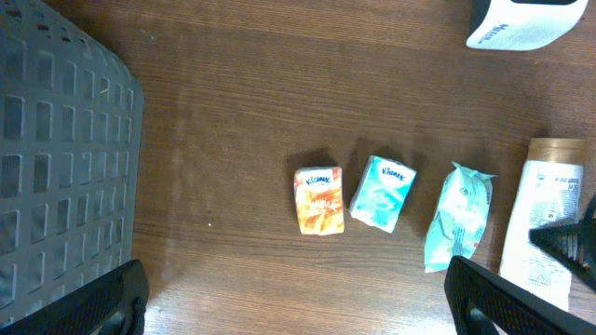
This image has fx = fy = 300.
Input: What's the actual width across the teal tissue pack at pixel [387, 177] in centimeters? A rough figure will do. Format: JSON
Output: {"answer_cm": 5}
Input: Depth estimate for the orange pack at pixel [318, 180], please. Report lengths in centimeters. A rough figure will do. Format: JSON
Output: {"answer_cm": 34}
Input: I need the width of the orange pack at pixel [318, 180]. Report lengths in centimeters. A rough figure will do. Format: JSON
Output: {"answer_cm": 5}
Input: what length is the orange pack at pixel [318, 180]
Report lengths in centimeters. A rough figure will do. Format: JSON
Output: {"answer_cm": 8}
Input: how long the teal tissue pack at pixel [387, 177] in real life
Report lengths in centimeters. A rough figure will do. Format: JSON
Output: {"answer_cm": 8}
